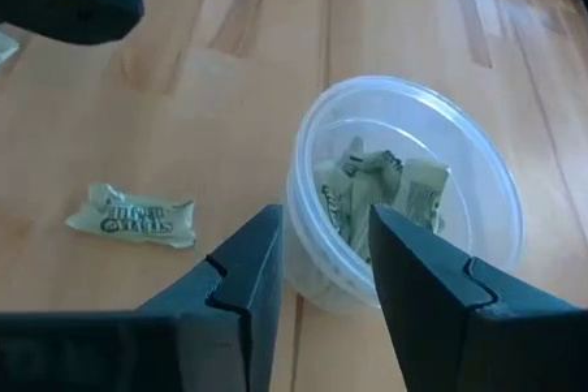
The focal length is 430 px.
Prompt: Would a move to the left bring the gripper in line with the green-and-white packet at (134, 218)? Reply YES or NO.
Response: YES

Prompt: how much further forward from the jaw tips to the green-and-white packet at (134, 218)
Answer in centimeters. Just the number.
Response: 8.6

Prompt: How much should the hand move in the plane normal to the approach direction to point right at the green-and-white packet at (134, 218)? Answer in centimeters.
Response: left: 8.9, then down: 4.5

